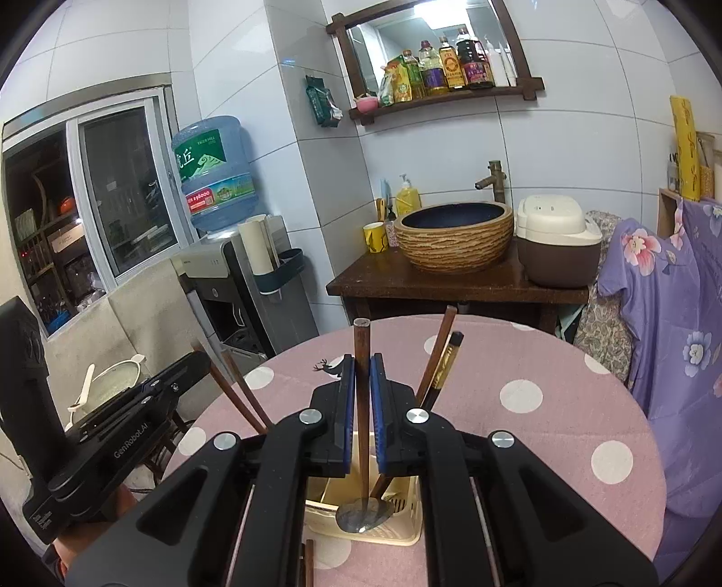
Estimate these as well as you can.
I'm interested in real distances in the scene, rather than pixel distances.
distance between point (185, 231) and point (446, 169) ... 1077 millimetres
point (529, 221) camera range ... 534 millimetres
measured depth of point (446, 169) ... 979 millimetres
